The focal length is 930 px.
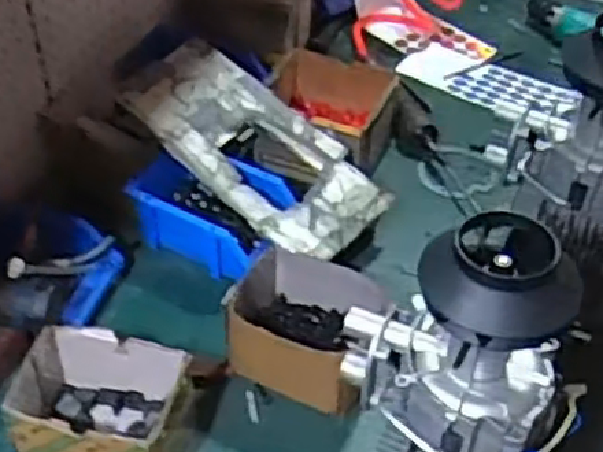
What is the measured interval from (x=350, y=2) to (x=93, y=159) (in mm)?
515

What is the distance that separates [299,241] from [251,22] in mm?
406

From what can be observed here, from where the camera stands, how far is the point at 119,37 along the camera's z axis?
1201mm

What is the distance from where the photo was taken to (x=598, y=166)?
0.86 meters

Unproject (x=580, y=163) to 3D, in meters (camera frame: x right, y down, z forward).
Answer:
(0.259, -0.058, 0.863)

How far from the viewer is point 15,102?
1055 mm

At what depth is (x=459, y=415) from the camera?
0.65 metres

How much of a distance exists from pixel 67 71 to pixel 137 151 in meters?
0.13

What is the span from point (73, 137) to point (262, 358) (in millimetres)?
405

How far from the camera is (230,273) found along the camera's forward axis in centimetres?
103.7

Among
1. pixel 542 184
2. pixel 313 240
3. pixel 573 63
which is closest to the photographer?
pixel 573 63

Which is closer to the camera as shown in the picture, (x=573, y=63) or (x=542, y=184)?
(x=573, y=63)

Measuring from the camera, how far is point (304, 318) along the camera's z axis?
39.25 inches

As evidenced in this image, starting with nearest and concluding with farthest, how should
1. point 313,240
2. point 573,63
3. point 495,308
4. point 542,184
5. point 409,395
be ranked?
point 495,308, point 409,395, point 573,63, point 542,184, point 313,240

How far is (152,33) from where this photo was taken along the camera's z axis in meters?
1.25

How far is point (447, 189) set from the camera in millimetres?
1171

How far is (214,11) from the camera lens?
49.80 inches

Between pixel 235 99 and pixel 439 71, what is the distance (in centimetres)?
43.4

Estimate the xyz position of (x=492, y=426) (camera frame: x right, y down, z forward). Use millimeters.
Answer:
(134, 140, 649)

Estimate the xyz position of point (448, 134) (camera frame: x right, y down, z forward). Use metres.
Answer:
(0.195, -0.121, 1.230)

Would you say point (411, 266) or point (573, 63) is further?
point (411, 266)

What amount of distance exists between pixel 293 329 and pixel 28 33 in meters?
0.45

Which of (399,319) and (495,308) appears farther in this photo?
(399,319)
